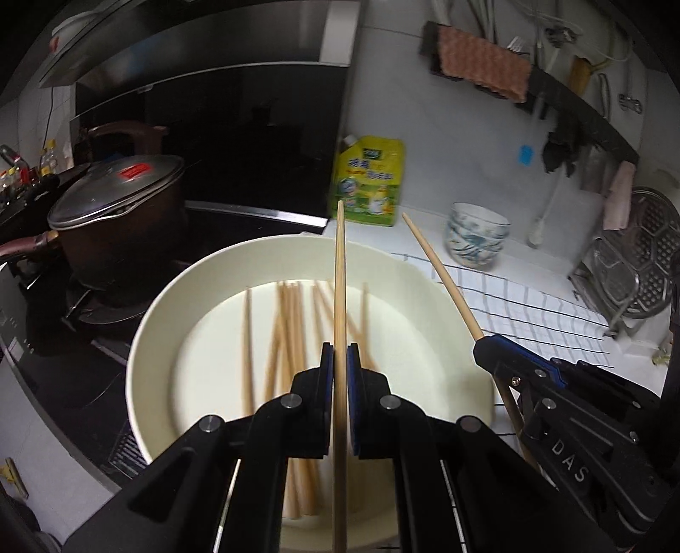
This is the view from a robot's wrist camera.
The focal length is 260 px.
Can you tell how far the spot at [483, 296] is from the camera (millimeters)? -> 377 millimeters, roughly.
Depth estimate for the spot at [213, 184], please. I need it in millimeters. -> Looks like 465 millimeters.
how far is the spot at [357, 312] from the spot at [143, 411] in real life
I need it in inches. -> Roughly 9.2 inches in a straight line.
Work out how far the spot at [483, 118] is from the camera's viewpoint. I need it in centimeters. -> Around 37.1 centimeters.
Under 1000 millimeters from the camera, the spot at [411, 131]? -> yes
